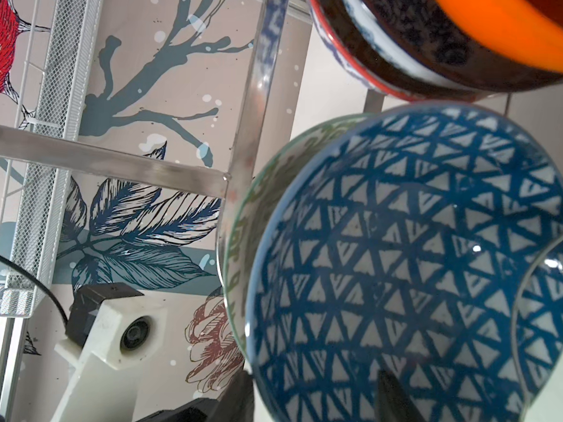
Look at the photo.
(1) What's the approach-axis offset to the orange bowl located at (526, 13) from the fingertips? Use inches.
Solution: 0.8 inches
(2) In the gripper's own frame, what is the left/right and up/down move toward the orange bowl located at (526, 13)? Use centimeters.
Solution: 4.8 centimeters right, 8.9 centimeters up
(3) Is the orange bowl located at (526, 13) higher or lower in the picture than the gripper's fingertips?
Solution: higher
